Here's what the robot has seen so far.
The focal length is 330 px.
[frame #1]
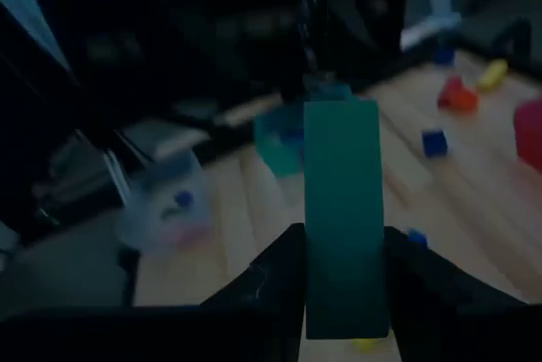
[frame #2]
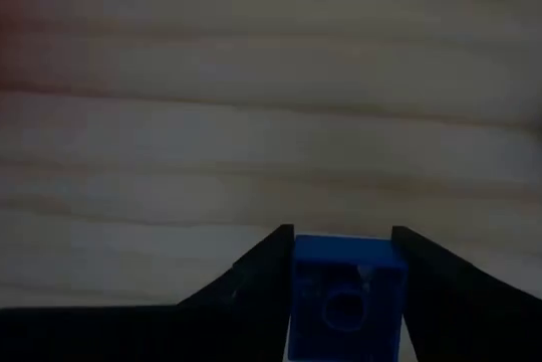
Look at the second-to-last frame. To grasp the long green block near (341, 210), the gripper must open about 2.2 cm.
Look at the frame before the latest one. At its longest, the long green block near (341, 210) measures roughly 7.0 cm.
